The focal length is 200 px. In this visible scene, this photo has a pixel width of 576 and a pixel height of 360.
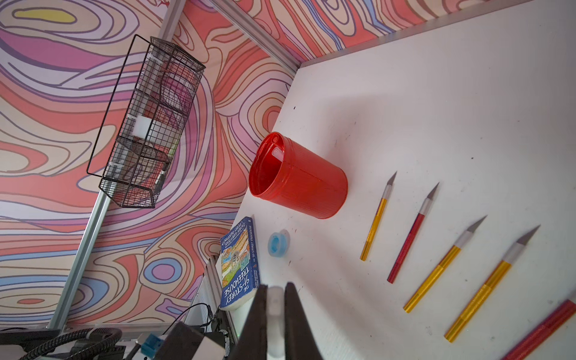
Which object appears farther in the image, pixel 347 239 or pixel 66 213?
pixel 66 213

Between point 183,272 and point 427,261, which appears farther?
point 183,272

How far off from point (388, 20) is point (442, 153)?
30.4 cm

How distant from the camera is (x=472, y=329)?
0.204 meters

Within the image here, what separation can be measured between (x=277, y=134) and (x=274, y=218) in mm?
252

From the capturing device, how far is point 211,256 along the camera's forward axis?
30.57 inches

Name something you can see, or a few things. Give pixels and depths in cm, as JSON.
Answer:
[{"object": "translucent protective cap", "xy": [275, 301], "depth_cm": 8.1}]

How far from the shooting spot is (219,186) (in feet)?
2.378

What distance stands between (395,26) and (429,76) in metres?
0.169

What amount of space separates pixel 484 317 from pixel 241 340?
27.0 cm

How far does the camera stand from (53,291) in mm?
572

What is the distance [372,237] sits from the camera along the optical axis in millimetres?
310

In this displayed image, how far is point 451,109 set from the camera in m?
0.282

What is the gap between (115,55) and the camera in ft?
1.669

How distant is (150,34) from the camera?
0.528 m

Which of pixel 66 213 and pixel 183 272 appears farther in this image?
pixel 183 272

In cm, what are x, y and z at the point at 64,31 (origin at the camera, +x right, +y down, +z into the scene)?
(-49.0, -31.7, 46.0)

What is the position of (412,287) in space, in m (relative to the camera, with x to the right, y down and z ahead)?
(0.170, 0.127, 0.254)
